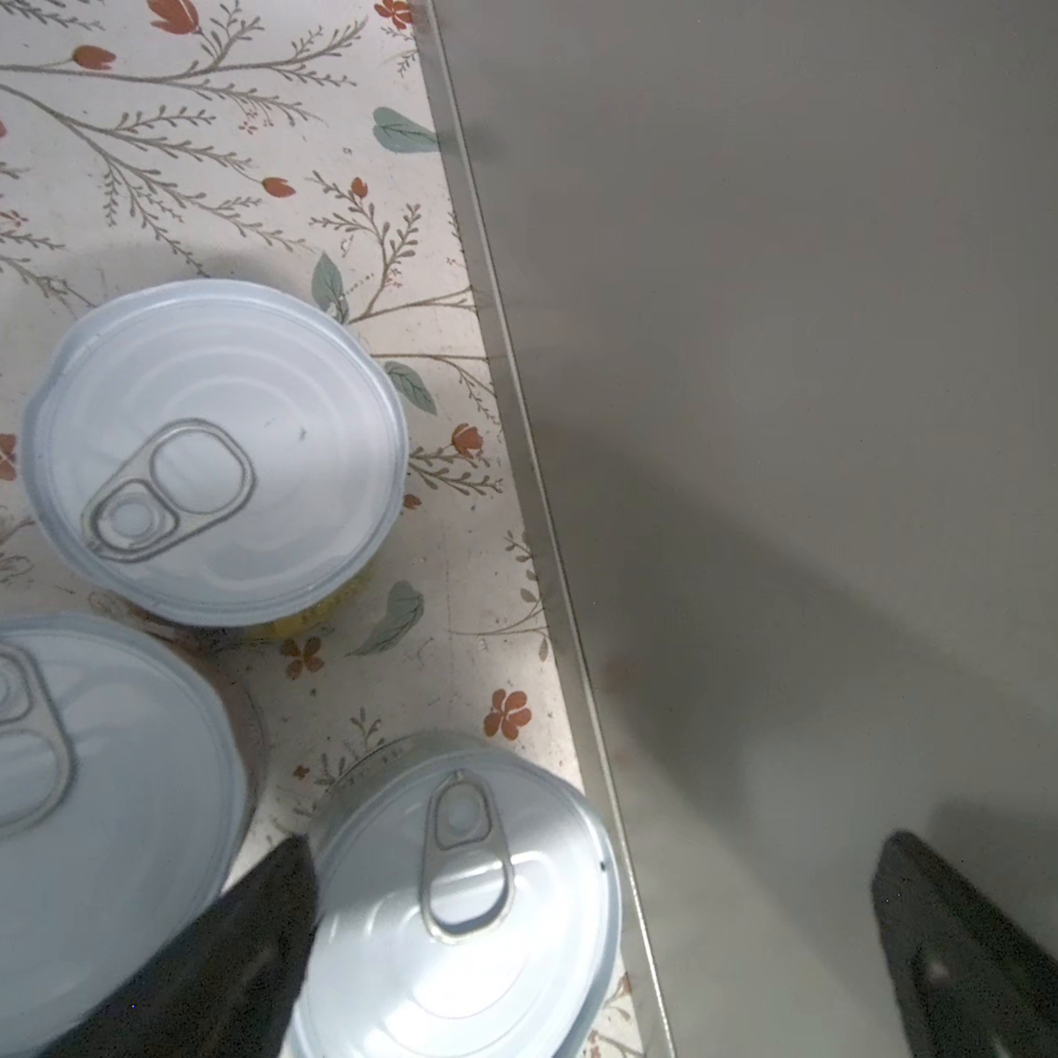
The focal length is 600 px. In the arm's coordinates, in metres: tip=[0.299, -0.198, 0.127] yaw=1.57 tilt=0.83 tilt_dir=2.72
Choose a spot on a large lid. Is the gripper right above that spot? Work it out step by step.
Large lid: pixel (468, 879)
Where the gripper would land: (499, 820)
Gap right in the image ≈ -0.006 m
Gap up in the image ≈ -0.011 m
Image right, in the arm's axes = (cos(yaw), sin(yaw)) = (cos(1.57), sin(1.57)) = (0.001, 1.000)
Image up, in the arm's axes = (-sin(yaw), cos(yaw)) = (-1.000, 0.001)
Move = gap right · image right + gap up · image up = -0.006 · (0.001, 1.000) + (-0.011) · (-1.000, 0.001) = (0.011, -0.006) m
New position = tip + move = (0.299, -0.198) + (0.011, -0.006) = (0.310, -0.204) m
Distance to move = √(0.011² + (-0.006)²) = 0.013 m
Lined up (within 0.02 m)? 0.013 < 0.02, so yes
